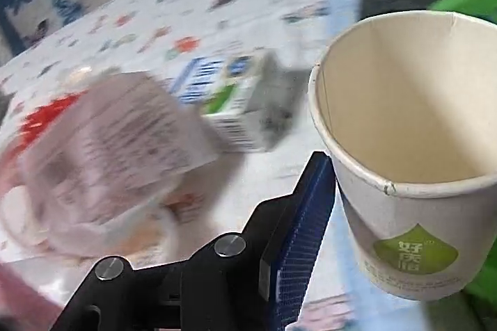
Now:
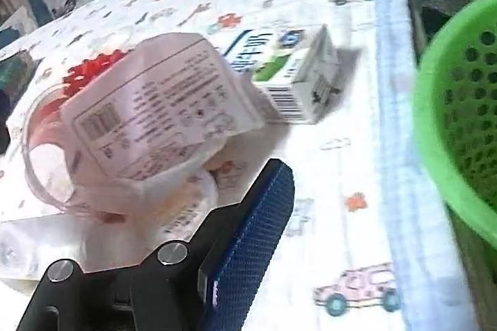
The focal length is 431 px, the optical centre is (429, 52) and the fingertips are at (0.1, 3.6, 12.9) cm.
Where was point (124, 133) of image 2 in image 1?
[82, 179]
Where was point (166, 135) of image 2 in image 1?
[122, 177]
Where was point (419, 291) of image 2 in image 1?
[377, 321]
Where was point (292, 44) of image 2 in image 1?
[240, 72]
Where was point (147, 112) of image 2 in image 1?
[102, 156]
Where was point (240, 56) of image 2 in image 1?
[192, 87]
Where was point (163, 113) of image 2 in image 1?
[117, 155]
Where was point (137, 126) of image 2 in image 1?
[93, 171]
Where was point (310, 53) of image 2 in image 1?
[258, 80]
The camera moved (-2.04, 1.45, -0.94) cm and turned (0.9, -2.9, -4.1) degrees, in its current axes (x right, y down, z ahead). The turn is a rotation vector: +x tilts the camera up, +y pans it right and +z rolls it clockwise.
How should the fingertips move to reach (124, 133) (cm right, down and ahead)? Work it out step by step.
Match in image 1: (82, 179)
Lens distortion: too large to triangulate
Depth ≈ 19.3 cm
Right of the camera ≈ -17.1 cm
Down from the camera ≈ 4.6 cm
Offset = (right, down, depth) − fingertips = (-17.1, 4.6, 19.3) − (0.1, 3.6, 12.9) = (-17.2, 1.0, 6.4) cm
Between the fingers? no
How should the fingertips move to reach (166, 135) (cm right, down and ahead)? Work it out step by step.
Match in image 1: (122, 177)
Lens distortion: too large to triangulate
Depth ≈ 21.0 cm
Right of the camera ≈ -15.2 cm
Down from the camera ≈ 4.8 cm
Offset = (right, down, depth) − fingertips = (-15.2, 4.8, 21.0) − (0.1, 3.6, 12.9) = (-15.3, 1.2, 8.1) cm
Between the fingers? no
